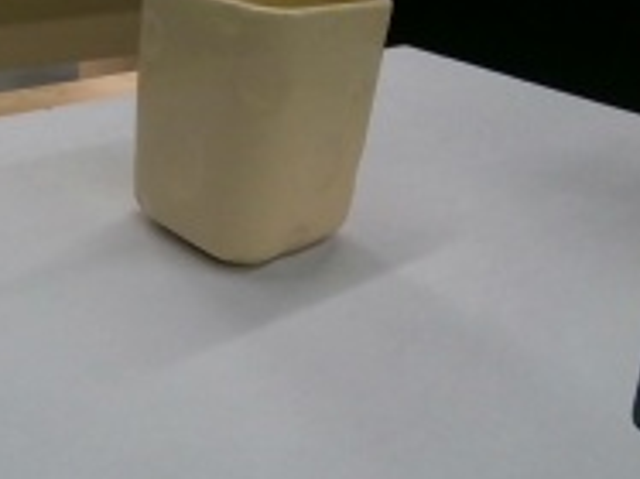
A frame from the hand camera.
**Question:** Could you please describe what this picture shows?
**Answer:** A pale yellow, cup-like container with rounded corners stands on a light grey-white surface, with a dark area in the background at the upper right.

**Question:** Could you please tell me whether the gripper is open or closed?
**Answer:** I can't tell, because too little of the gripper is clearly visible in the photo.

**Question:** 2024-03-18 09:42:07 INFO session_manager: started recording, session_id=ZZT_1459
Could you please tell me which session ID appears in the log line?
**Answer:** The session ID is ZZT_1459.

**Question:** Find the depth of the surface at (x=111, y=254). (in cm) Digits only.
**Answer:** 32.0

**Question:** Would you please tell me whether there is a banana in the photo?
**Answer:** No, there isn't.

